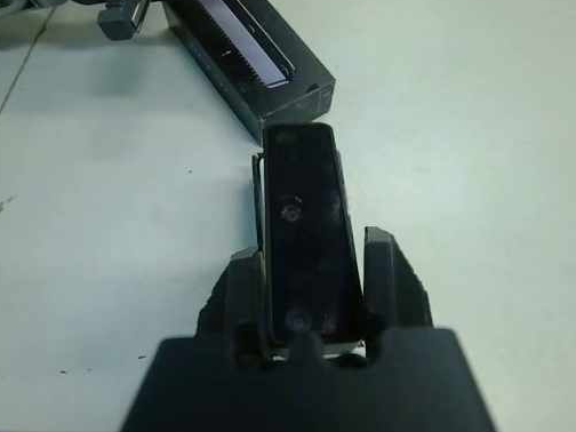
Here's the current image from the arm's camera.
Of the lid at (252, 50) and the spot at (465, 274), the one in front from the camera's view is the spot at (465, 274).
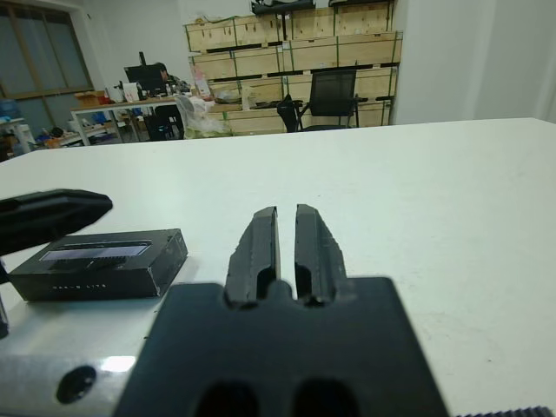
Of the spot at (220, 150) and the box at (95, 263), the one in front from the camera's view is the box at (95, 263).
